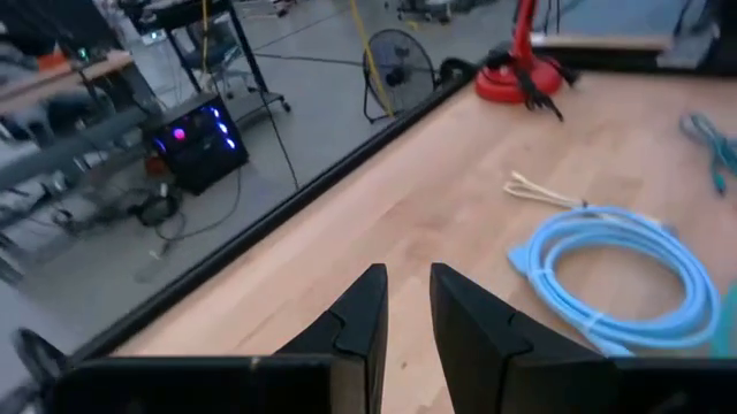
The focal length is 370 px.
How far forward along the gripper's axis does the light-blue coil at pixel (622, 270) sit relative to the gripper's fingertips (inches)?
8 inches more.
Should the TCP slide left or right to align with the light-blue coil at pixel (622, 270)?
Looks like right.
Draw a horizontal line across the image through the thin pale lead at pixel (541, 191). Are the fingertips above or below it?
In the image, the fingertips are below the thin pale lead at pixel (541, 191).
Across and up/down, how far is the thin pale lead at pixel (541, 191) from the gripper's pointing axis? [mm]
The in-plane displacement from the gripper axis to the thin pale lead at pixel (541, 191) amounts to 195 millimetres to the right and 76 millimetres down.
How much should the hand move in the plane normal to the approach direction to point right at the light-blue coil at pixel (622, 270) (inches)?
In the end effector's frame, pointing the fingers straight at the light-blue coil at pixel (622, 270) calls for a shift of 9 inches to the right and 5 inches down.
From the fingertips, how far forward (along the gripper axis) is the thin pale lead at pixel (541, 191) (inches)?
13 inches or so.
